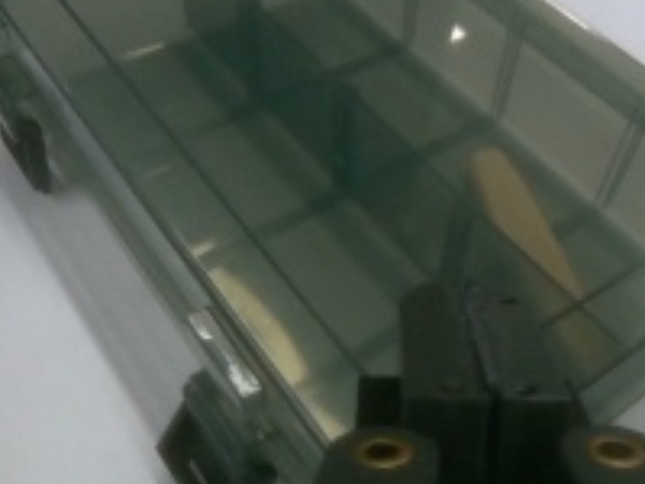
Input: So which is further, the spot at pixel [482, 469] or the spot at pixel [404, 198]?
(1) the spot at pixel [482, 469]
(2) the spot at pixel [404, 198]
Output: (2)
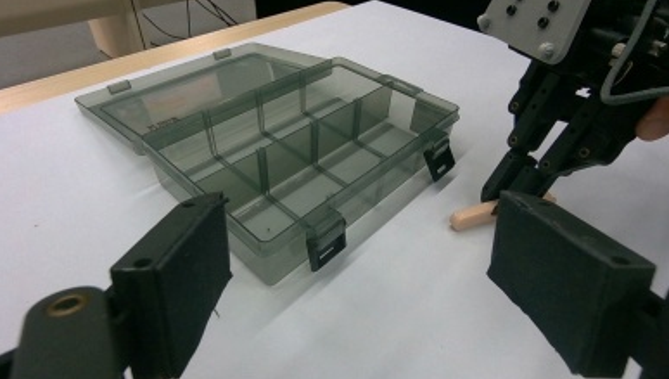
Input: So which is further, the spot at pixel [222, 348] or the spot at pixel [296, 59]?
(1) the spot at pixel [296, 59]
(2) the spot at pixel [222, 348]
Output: (1)
